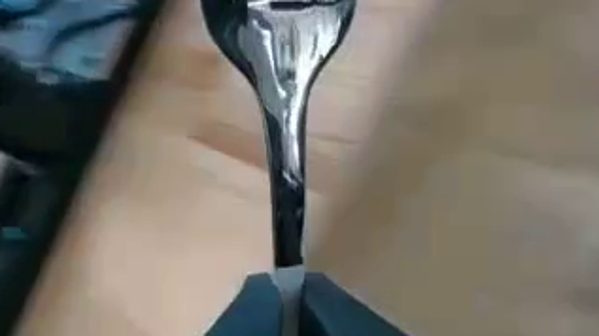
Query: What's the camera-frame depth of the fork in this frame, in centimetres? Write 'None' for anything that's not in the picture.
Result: 9.2 cm
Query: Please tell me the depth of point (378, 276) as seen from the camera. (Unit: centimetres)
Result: 21.3 cm
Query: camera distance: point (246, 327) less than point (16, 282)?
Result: Yes
